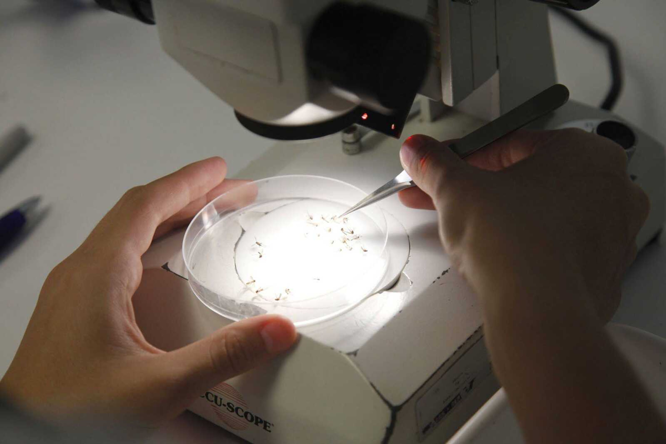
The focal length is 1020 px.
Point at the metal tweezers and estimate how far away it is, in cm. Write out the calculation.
Pixel: (481, 138)
Opposite edges: (341, 214), (567, 88)
Size in pixels = √((567 − 341)² + (214 − 88)²) = 259 px
True size ≈ 11.3 cm
Depth = focal length × true size / size in pixels = 1020 × 11.3 / 259 = 44.5 cm
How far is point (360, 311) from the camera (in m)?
0.426
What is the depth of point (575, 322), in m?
0.367
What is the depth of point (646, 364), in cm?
41.3
